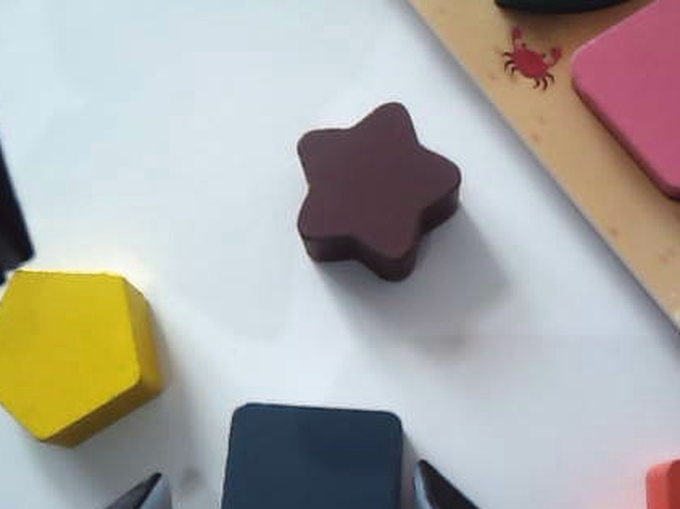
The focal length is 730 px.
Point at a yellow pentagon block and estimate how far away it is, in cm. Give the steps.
Position in the image: (68, 356)
Endpoints: (10, 412), (131, 285)
Span in pixels = √((131 - 10)² + (412 - 285)²) = 175 px
Real span ≈ 3.4 cm
Depth = focal length · real span / span in pixels = 730 · 3.4 / 175 = 14.2 cm
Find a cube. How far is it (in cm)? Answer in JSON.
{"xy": [310, 493], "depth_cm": 13.4}
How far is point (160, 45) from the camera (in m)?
0.172
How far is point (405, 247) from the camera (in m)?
0.141
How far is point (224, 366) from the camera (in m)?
0.156
